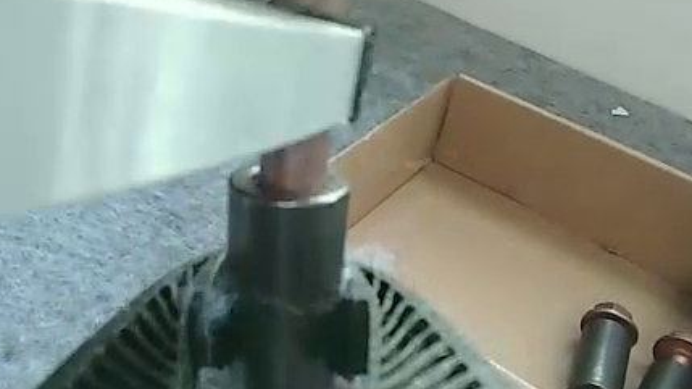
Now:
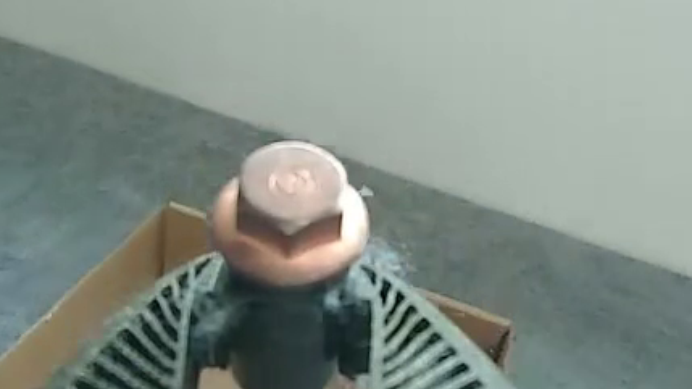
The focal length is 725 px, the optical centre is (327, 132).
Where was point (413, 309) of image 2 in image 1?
on the gripper
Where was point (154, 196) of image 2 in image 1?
[419, 84]
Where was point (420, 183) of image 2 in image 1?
[679, 114]
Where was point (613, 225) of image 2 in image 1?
out of view
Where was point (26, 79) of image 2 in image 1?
out of view
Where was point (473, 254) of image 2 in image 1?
out of view
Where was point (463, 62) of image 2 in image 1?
out of view
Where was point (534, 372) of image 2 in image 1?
out of view
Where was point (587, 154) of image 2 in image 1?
out of view
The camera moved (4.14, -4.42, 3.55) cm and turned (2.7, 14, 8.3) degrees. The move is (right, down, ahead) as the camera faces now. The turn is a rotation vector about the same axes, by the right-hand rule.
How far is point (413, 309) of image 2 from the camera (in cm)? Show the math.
Match in image 1: it moves with the camera, so can't triangulate
Depth by eye ≈ 10.7 cm
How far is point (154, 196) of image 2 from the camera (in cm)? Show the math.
Match in image 1: (419, 84)
Lens distortion: small
Corrected for the turn = (419, 84) rotated by (-2.7, -14, -8.3) degrees = (236, 118)
Disparity in x = 236 - 154 = 82 px
Pixels from centre = 236 - 327 = -91 px
Depth = (focal length · move right - pixels from centre · move ahead) / disparity = (725 · 4.14 - (-91) · 3.55) / 82 = (3001.5 - (-323.05)) / 82 = 3324.55 / 82 = 40.5 cm
